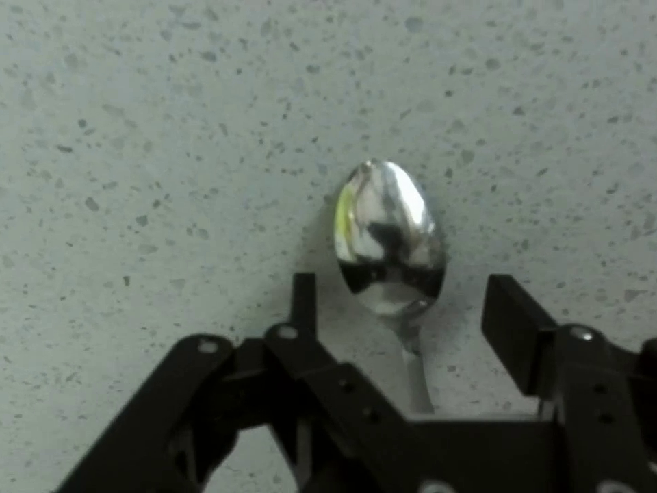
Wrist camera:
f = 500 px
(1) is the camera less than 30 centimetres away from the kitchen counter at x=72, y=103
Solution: yes
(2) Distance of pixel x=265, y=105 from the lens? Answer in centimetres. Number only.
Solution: 14.6
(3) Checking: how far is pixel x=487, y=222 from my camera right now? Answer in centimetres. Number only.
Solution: 16.5
